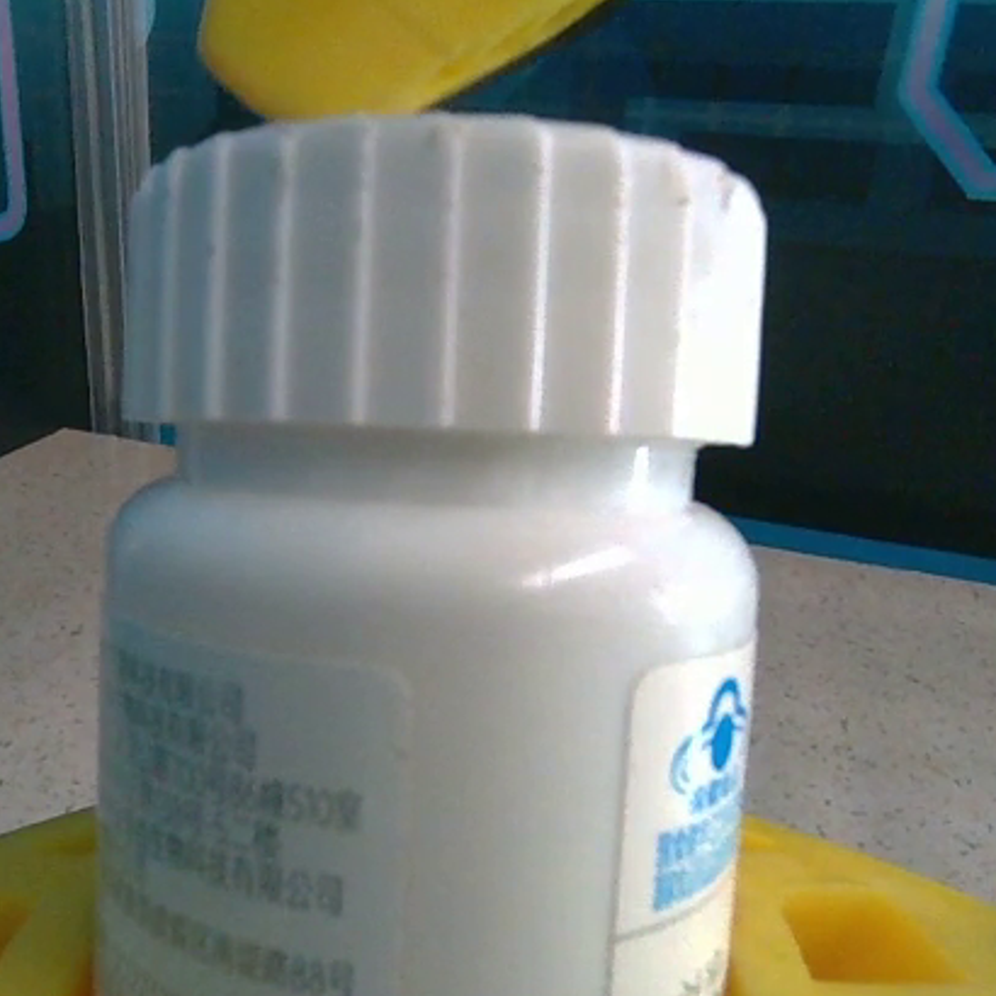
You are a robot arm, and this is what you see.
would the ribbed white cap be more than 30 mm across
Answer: No.
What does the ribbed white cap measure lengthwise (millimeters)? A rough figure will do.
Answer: 37 mm.
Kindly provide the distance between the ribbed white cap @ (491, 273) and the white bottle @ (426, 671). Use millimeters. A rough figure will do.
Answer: 19 mm.
